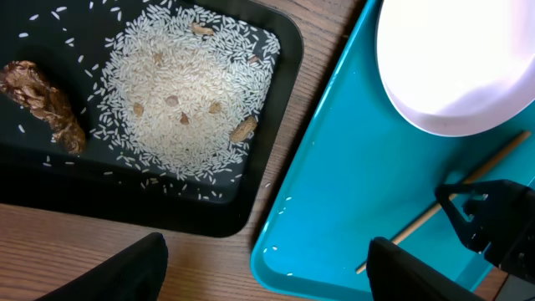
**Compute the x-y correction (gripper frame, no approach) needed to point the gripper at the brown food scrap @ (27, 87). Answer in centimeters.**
left by 16.9 centimeters / up by 2.9 centimeters

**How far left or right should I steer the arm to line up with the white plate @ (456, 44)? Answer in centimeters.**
right by 16.9 centimeters

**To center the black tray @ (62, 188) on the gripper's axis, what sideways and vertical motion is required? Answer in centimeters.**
left by 17.8 centimeters / down by 6.0 centimeters

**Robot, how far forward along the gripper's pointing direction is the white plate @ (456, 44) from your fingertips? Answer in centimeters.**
18.9 centimeters

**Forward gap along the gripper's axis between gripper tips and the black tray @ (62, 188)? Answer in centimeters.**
12.4 centimeters

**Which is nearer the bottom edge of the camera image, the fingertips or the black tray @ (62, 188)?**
the fingertips

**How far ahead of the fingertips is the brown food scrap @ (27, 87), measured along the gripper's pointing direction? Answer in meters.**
0.118 meters

